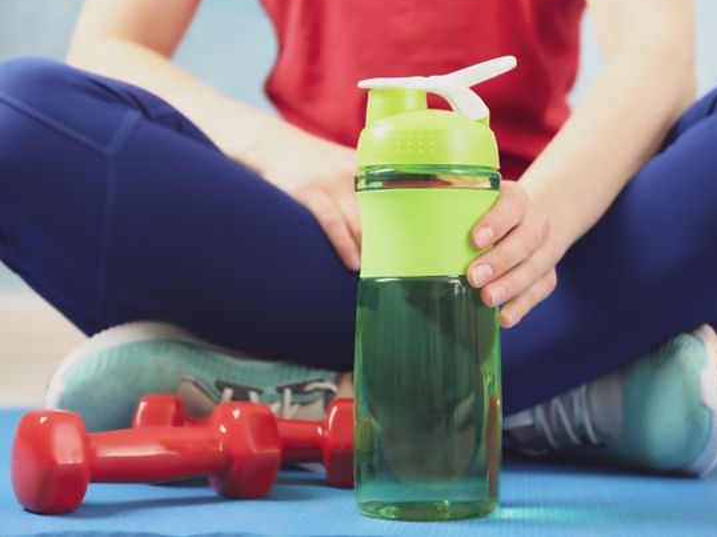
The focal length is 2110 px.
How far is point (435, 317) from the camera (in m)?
1.126
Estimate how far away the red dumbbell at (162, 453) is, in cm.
119.2
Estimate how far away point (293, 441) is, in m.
1.283
